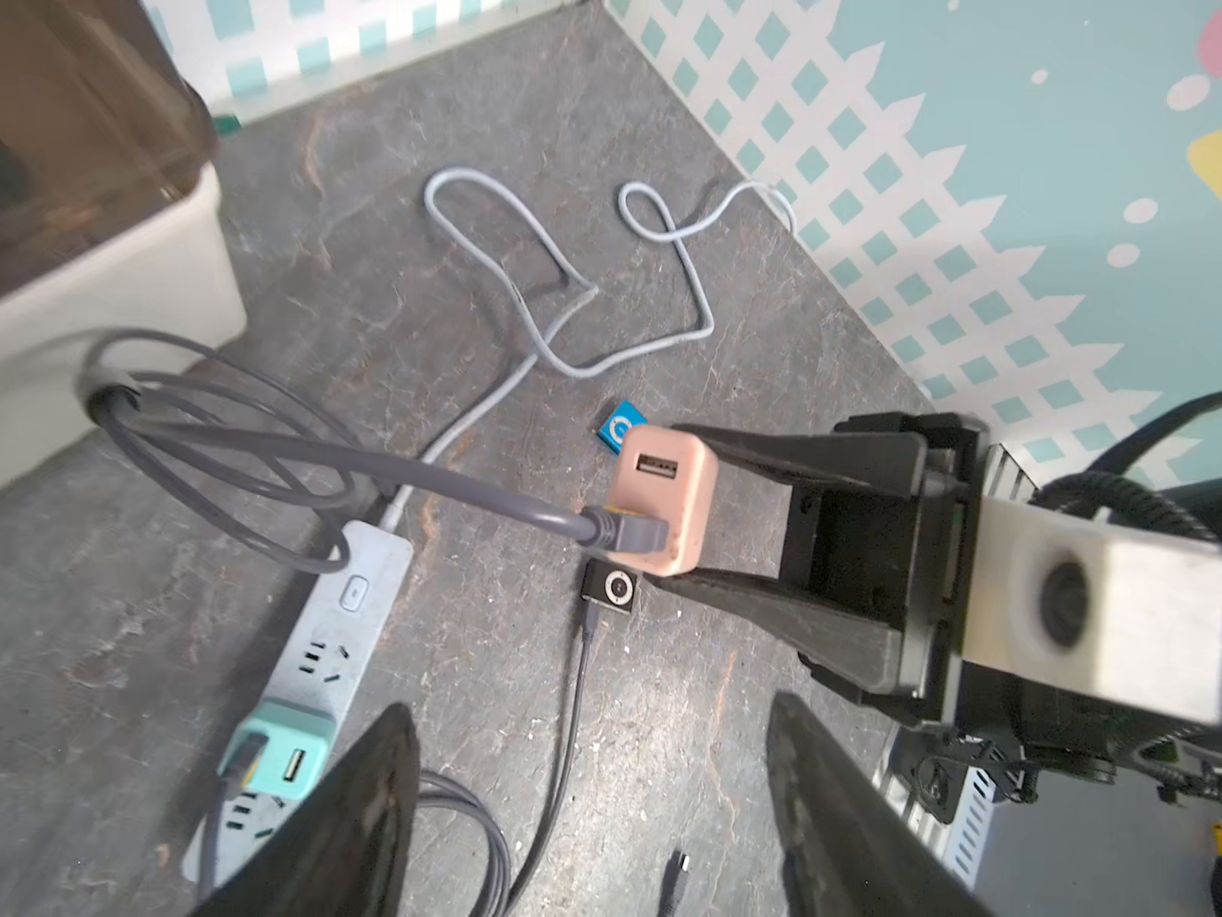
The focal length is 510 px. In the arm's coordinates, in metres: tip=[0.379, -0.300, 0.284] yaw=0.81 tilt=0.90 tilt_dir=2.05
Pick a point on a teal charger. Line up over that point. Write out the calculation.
Teal charger: at (298, 730)
Spot straight below the gripper: (427, 676)
Offset right in the image ≈ -0.064 m
Offset up in the image ≈ -0.018 m
Image right, in the arm's axes = (cos(yaw), sin(yaw)) = (cos(0.81), sin(0.81)) = (0.689, 0.724)
Image up, in the arm's axes = (-sin(yaw), cos(yaw)) = (-0.724, 0.689)
Move = offset right · image right + offset up · image up = -0.064 · (0.689, 0.724) + (-0.018) · (-0.724, 0.689) = (-0.031, -0.059) m
Target = tip + move = (0.379, -0.300) + (-0.031, -0.059) = (0.348, -0.359) m
Length of the move = √((-0.031)² + (-0.059)²) = 0.067 m
Lined up before moving (within 0.02 m)? 0.067 ≥ 0.02, so no
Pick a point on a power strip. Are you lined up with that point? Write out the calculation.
Power strip: at (318, 673)
Spot straight below the gripper: (427, 676)
Offset right in the image ≈ -0.062 m
Offset up in the image ≈ 0.003 m
Image right, in the arm's axes = (cos(yaw), sin(yaw)) = (cos(0.81), sin(0.81)) = (0.689, 0.724)
Image up, in the arm's axes = (-sin(yaw), cos(yaw)) = (-0.724, 0.689)
Move = offset right · image right + offset up · image up = -0.062 · (0.689, 0.724) + 0.003 · (-0.724, 0.689) = (-0.045, -0.043) m
Target = tip + move = (0.379, -0.300) + (-0.045, -0.043) = (0.334, -0.343) m
Length of the move = √((-0.045)² + (-0.043)²) = 0.062 m
Lined up (within 0.02 m)? 0.062 ≥ 0.02, so no
